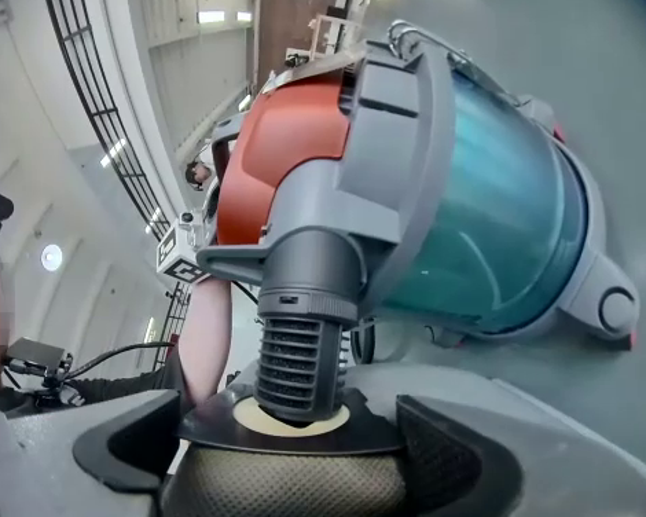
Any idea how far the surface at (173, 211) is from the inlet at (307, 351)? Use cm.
408 centimetres.
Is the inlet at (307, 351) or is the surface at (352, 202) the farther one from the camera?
The surface at (352, 202).
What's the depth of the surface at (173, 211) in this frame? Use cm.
310 centimetres.
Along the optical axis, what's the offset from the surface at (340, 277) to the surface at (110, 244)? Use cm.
354 centimetres.
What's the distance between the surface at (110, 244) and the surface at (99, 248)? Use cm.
45 centimetres.
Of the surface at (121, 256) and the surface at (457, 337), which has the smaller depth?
The surface at (457, 337).
